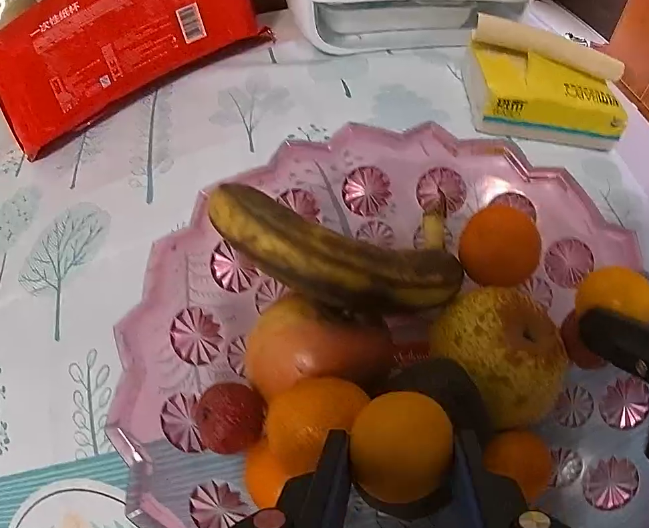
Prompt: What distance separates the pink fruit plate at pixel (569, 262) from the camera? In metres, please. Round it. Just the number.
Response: 0.20

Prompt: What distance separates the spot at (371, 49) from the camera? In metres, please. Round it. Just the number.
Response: 0.39

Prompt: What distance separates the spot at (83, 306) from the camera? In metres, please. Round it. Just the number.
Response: 0.26

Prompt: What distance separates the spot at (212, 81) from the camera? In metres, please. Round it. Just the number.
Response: 0.39

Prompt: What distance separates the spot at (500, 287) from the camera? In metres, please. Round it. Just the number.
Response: 0.18

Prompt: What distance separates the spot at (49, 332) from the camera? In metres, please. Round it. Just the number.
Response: 0.25

